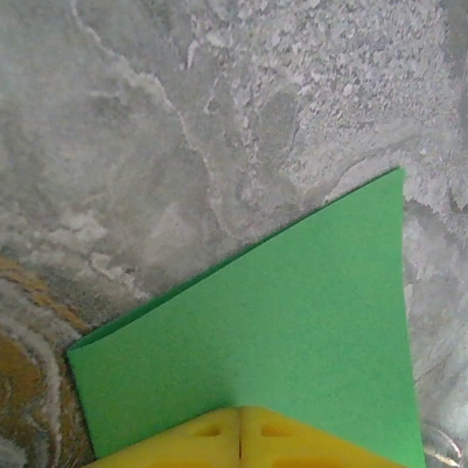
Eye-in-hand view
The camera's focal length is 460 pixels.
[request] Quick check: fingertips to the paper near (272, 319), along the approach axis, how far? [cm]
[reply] Approx. 1.0 centimetres.
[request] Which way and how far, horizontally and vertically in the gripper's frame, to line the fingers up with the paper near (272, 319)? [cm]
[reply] Right by 0.7 centimetres; up by 2.1 centimetres.
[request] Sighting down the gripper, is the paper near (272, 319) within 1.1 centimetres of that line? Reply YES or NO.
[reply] NO
